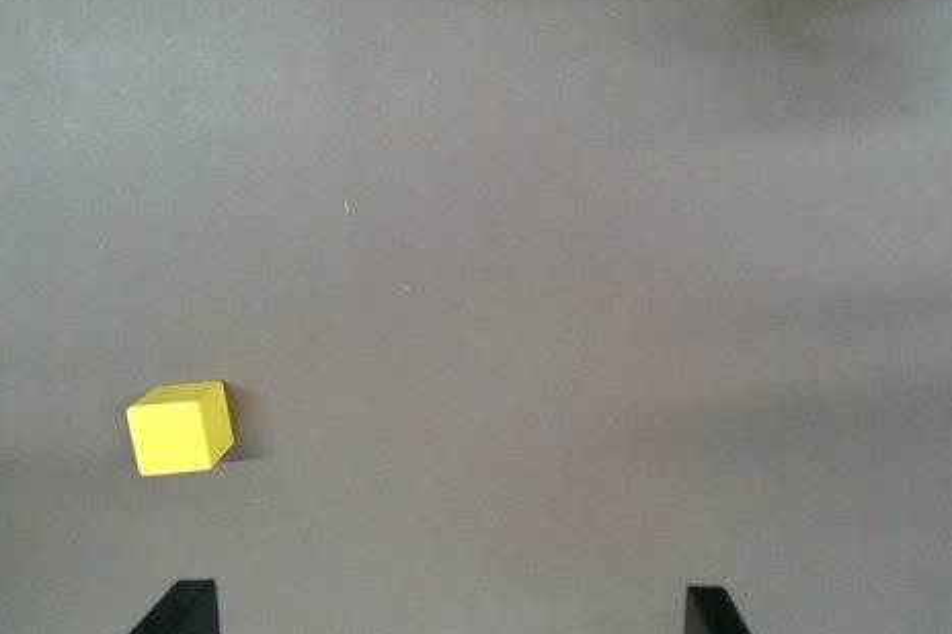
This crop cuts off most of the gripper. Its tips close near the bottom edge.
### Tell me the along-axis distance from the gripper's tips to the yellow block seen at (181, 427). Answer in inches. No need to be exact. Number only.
14

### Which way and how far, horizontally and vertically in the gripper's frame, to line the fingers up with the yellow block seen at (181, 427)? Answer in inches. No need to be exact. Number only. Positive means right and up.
[-8, -2]

